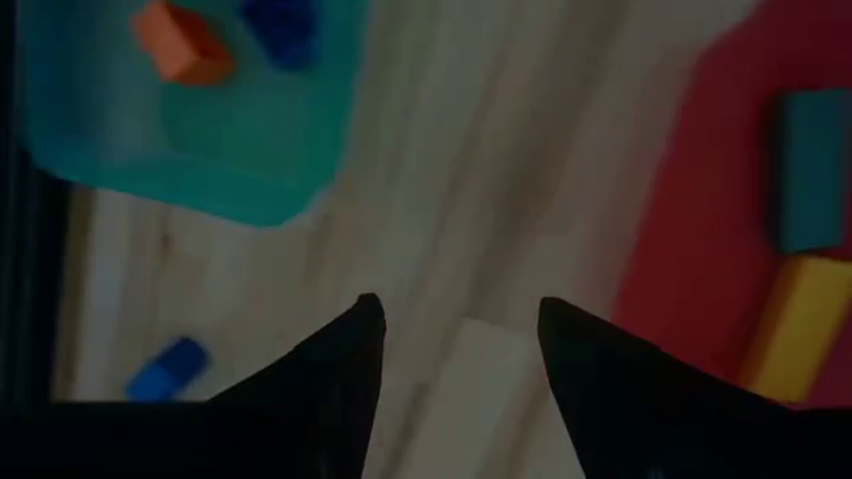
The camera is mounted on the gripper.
Prompt: sideways + vertical offset from gripper axis to the yellow block @ (799, 326)
Give it in centimeters.
Response: 16.7 centimetres to the right, then 5.2 centimetres down.

Prompt: Fingertips to the single blue block @ (167, 370): how far (centimeters)?
Response: 22.0 centimetres.

Prompt: how far do the fingers have to go forward to get to the teal tub @ (188, 133)
Give it in centimeters.
Response: 14.9 centimetres.

Prompt: Is the target, the teal tub @ (188, 133), left or right of where the fingers are?
Response: Left.

